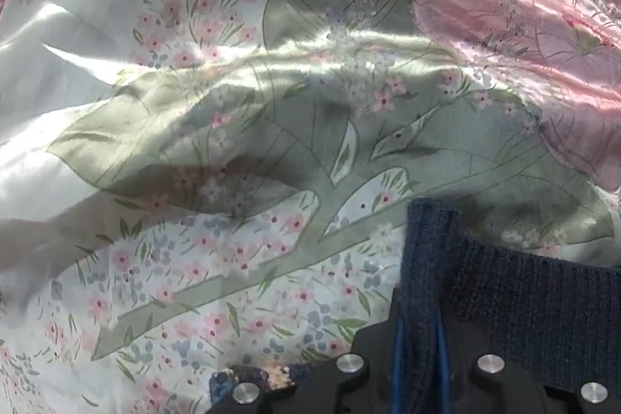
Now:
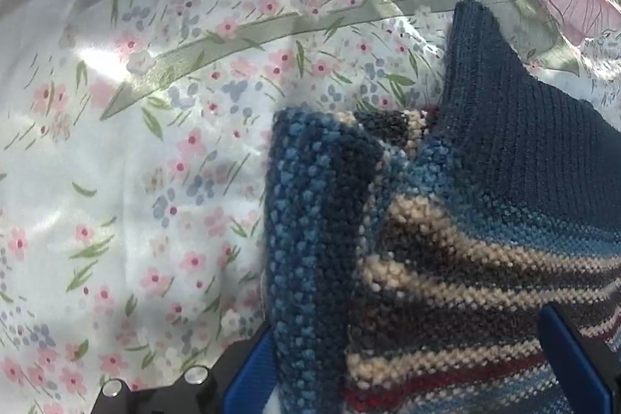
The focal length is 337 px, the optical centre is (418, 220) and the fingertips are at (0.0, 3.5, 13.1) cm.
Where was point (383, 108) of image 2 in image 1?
[332, 353]
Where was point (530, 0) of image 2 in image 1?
[541, 163]
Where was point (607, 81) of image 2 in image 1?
out of view
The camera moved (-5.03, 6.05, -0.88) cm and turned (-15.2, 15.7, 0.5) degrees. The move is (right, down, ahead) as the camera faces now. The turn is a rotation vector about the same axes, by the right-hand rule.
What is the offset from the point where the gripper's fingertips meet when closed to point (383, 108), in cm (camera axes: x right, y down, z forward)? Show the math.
Match in image 1: (332, 353)
Lens distortion: too large to triangulate
Depth ≈ 11.8 cm
Right of the camera ≈ -1.3 cm
Down from the camera ≈ -4.1 cm
Offset = (right, down, depth) - fingertips = (-1.3, -4.1, 11.8) - (0.0, 3.5, 13.1) = (-1.3, -7.6, -1.3) cm
Between the fingers? no
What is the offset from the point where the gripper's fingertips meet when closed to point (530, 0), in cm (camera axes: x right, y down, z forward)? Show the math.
Match in image 1: (541, 163)
Lens distortion: too large to triangulate
Depth ≈ 15.8 cm
Right of the camera ≈ 6.5 cm
Down from the camera ≈ -12.8 cm
Offset = (right, down, depth) - fingertips = (6.5, -12.8, 15.8) - (0.0, 3.5, 13.1) = (6.5, -16.3, 2.7) cm
Between the fingers? no
